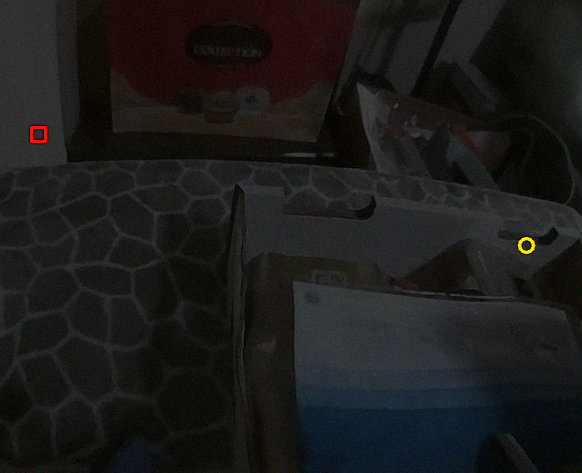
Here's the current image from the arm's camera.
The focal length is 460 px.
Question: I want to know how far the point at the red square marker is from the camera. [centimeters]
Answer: 47.4cm.

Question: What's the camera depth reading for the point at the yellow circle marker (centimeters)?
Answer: 29.3cm.

